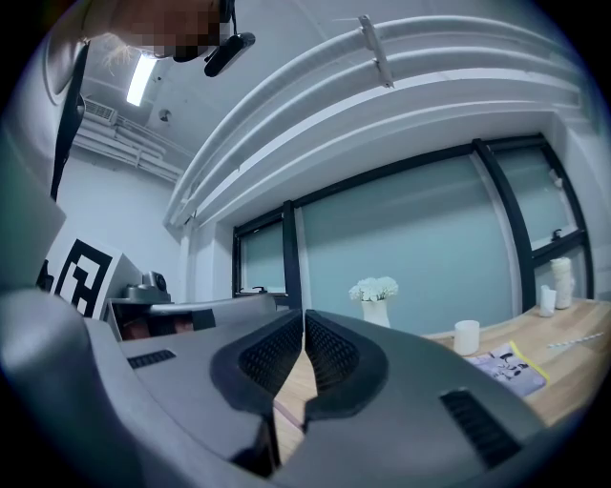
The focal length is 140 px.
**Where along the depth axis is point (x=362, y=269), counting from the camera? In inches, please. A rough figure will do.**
approximately 37 in

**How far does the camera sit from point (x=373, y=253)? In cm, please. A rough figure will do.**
approximately 92 cm

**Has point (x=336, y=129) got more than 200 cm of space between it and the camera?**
no

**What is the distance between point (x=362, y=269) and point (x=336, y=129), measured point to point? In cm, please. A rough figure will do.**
approximately 99 cm

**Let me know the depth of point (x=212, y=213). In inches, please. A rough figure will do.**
approximately 67 in

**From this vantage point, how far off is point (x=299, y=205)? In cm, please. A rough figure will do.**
approximately 131 cm

